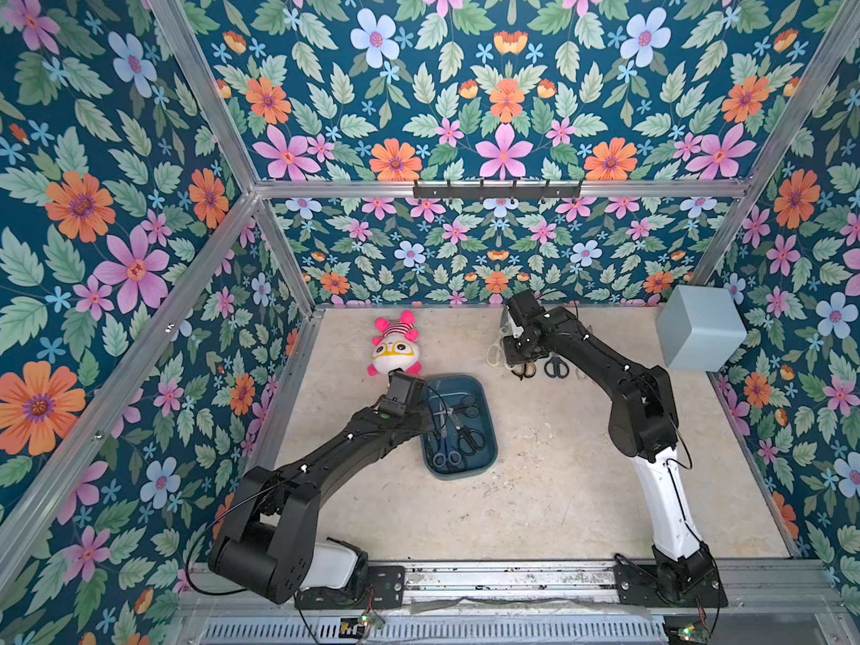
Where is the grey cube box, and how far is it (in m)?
(699, 328), 0.967 m
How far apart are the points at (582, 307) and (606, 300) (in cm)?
8.3
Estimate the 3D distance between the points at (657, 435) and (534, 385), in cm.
45.9
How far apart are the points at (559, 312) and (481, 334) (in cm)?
41.4
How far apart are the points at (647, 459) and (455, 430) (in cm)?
46.7
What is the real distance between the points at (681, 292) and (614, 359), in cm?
53.5
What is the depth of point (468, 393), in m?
1.00
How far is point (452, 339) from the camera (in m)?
1.15
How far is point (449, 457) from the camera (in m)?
0.90
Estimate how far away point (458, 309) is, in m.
1.24
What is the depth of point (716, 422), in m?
0.98
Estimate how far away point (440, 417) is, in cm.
96.7
